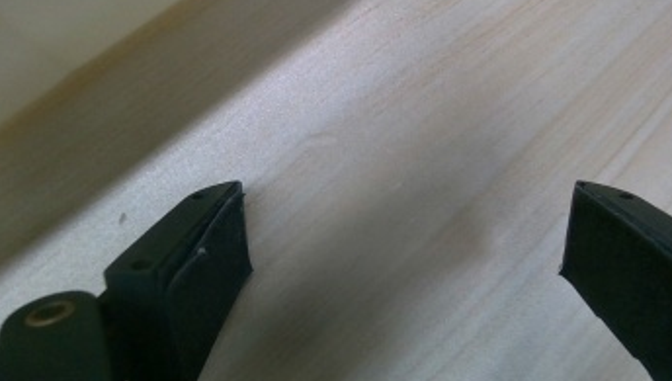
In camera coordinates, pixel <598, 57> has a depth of 0.124 m.
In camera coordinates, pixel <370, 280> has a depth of 0.109 m.
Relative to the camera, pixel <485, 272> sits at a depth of 0.114 m.
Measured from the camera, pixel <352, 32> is 0.112 m away.
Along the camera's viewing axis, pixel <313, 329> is 0.106 m out.
